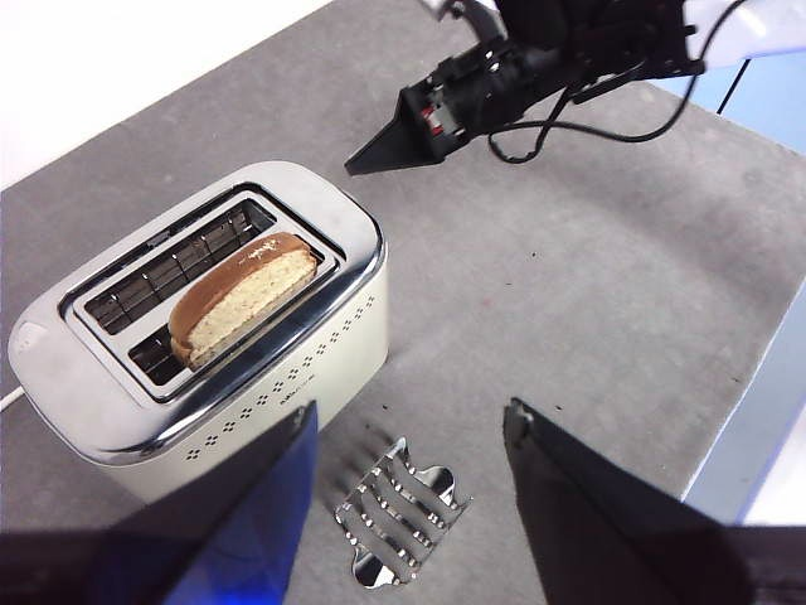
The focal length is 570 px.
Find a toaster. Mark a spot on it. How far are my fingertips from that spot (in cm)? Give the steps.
Where the fingertips would meet: at (417, 440), depth: about 12.3 cm
Toaster: at (155, 422), depth: about 34.4 cm
Forward = object depth - fingertip depth = 34.4 - 12.3 = 22.1 cm
Right of the fingertips: about -15.5 cm
Down from the fingertips: about 4.2 cm
Straight-line distance = sqrt(forward^2 + right^2 + down^2) = sqrt(22.1^2 + (-15.5)^2 + 4.2^2) = 27.3 cm
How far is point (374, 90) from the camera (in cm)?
81.0
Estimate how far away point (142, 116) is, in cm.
75.6
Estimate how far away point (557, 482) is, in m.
0.097
